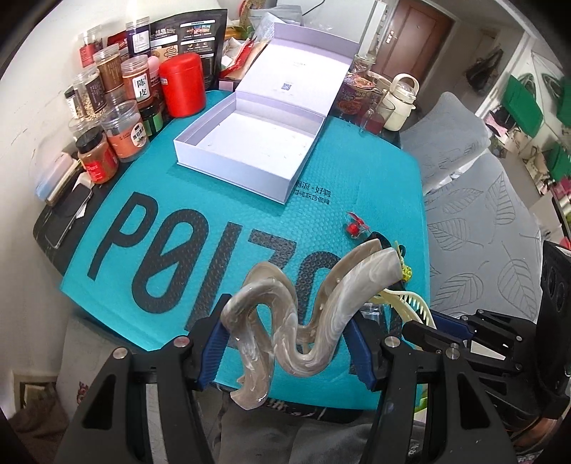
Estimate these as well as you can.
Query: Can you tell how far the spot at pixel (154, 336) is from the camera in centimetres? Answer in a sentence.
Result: From the viewpoint of this photo, the spot at pixel (154, 336) is 23.1 centimeters away.
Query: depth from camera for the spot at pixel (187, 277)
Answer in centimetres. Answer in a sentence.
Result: The camera is separated from the spot at pixel (187, 277) by 28.0 centimeters.
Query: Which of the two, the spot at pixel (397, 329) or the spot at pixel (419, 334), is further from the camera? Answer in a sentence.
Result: Of the spot at pixel (397, 329) and the spot at pixel (419, 334), the one sitting further away is the spot at pixel (397, 329).
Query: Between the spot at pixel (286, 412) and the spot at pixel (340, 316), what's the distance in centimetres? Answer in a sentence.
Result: From the spot at pixel (286, 412) to the spot at pixel (340, 316) it is 24.5 centimeters.
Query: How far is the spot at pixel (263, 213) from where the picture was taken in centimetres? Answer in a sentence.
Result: The distance from the camera to the spot at pixel (263, 213) is 34.7 centimeters.
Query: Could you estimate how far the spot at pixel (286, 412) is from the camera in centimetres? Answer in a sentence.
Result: In this image, the depth of the spot at pixel (286, 412) is roughly 23.2 centimeters.
